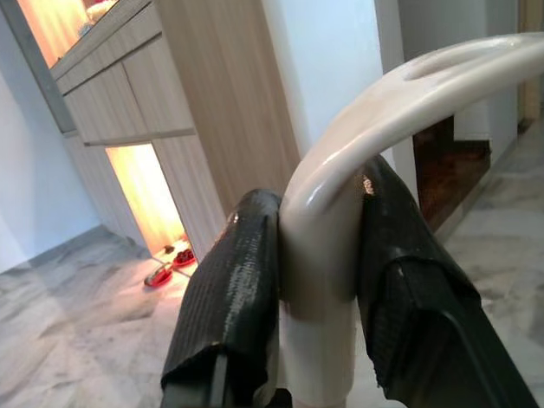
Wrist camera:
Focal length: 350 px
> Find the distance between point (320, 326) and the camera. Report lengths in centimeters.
8.7 centimeters.
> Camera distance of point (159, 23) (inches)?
41.2 inches.
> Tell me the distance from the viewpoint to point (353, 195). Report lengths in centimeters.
7.0 centimeters.
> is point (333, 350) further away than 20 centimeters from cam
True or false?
False.
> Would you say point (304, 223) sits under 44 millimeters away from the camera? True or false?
False.
